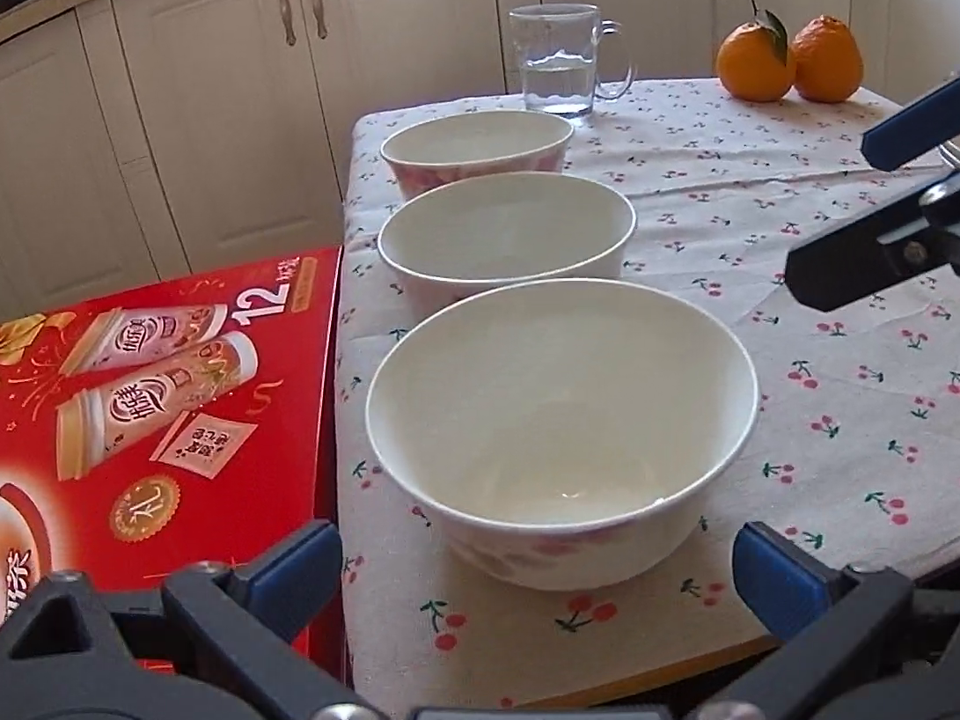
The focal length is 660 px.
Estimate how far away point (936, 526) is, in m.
0.19
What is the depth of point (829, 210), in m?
0.38
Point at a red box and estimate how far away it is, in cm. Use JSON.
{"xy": [132, 436], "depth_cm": 30.0}
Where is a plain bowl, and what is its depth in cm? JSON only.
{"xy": [480, 142], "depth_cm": 40.2}
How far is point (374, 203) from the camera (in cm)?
42.6
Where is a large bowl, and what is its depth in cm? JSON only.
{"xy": [459, 241], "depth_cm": 30.6}
